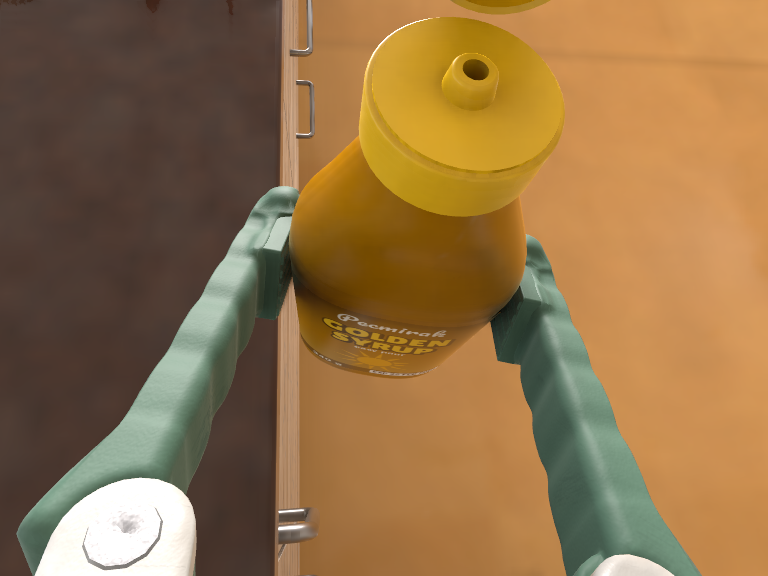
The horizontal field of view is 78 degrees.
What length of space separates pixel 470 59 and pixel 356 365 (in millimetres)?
148

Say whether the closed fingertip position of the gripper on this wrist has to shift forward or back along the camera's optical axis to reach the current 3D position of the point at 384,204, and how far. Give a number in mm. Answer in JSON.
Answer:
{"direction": "back", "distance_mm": 75}

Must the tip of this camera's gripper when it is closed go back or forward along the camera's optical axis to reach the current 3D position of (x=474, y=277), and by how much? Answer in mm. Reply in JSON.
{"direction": "back", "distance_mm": 54}

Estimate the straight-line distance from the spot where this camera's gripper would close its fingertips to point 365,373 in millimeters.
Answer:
72

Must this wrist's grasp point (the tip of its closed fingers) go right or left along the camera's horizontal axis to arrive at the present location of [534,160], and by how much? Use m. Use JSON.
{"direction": "right", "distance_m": 0.021}

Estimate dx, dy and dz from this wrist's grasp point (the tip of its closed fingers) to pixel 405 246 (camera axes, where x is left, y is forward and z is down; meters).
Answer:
(0.001, -0.068, 0.003)

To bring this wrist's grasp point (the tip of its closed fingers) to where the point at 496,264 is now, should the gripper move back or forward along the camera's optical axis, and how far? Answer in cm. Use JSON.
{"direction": "back", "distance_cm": 5.6}

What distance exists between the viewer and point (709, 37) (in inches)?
70.38

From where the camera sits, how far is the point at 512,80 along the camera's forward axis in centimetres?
8.9

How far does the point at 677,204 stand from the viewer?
4.892ft

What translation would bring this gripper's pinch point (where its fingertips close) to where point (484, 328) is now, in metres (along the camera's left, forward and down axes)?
(-0.261, 1.091, 0.120)

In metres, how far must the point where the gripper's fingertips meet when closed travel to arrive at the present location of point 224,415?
0.172

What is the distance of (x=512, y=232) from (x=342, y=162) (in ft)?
0.146

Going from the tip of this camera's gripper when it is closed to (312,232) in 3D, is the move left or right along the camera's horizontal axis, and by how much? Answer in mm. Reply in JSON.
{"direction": "left", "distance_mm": 24}

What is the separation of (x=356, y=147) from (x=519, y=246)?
0.050m

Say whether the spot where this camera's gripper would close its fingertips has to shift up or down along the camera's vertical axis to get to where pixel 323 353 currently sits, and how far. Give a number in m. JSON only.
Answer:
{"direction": "down", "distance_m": 0.041}

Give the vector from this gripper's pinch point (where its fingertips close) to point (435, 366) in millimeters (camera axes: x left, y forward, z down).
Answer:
(-17, 35, 48)

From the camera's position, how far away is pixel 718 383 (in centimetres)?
129.2

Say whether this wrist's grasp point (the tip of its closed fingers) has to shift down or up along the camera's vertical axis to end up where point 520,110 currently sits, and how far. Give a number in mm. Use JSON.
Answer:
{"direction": "up", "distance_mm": 19}

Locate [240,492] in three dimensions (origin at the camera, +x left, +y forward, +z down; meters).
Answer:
(0.081, 0.270, 0.116)
